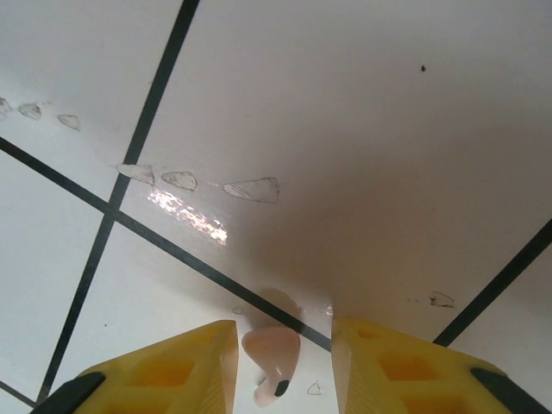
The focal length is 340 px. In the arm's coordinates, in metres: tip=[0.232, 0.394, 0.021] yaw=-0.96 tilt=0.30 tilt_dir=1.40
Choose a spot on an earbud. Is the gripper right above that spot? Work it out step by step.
Earbud: at (272, 347)
Where the gripper would land: (284, 331)
Error right in the picture: about -0.003 m
Error up in the picture: about -0.003 m
Picture right, in the arm's axes = (cos(yaw), sin(yaw)) = (cos(-0.96), sin(-0.96)) = (0.574, -0.819)
Picture up, in the arm's axes = (-sin(yaw), cos(yaw)) = (0.819, 0.574)
Move = error right * picture right + error up * picture up = -0.003 * (0.574, -0.819) + (-0.003) * (0.819, 0.574) = (-0.004, 0.001) m
Goal = tip + move = (0.232, 0.394) + (-0.004, 0.001) = (0.228, 0.395) m
Distance to move = sqrt((-0.004)^2 + 0.001^2) = 0.004 m
Lined up (within 0.02 m)? 0.004 < 0.02, so yes
